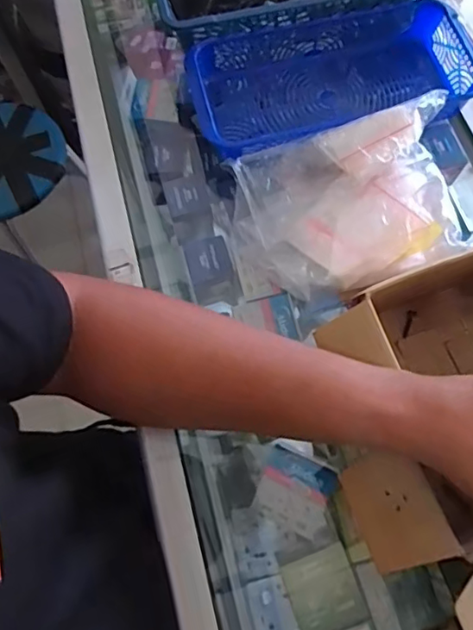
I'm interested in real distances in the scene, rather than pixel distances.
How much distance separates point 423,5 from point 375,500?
1.503 feet

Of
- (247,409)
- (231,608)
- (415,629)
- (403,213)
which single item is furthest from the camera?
(231,608)

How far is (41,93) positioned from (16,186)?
17.37 inches

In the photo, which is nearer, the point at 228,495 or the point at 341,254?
the point at 341,254

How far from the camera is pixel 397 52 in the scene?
1.782 ft

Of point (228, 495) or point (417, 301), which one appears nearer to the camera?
point (417, 301)

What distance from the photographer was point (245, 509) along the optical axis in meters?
0.858

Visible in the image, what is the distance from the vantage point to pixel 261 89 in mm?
553

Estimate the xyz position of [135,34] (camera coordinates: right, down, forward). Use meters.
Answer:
(-0.151, -0.422, 0.754)

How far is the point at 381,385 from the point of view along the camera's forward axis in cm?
33.2

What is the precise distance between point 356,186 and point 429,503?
0.799 feet

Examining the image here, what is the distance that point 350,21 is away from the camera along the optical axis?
0.508 m

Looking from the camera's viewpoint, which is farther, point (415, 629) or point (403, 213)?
point (415, 629)

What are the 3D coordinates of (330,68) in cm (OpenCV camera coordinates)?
(10.2, -26.8, 55.1)

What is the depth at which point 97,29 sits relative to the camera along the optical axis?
76.5 centimetres

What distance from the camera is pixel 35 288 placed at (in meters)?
0.355

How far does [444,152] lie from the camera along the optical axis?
1.886 feet

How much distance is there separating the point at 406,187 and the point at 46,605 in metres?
0.382

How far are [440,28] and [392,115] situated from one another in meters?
0.158

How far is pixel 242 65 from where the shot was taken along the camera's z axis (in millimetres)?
524

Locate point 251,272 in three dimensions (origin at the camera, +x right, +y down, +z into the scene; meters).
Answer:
(0.017, -0.053, 0.607)

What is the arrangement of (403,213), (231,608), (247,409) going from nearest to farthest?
(247,409) < (403,213) < (231,608)

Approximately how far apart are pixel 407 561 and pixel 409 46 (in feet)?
1.541
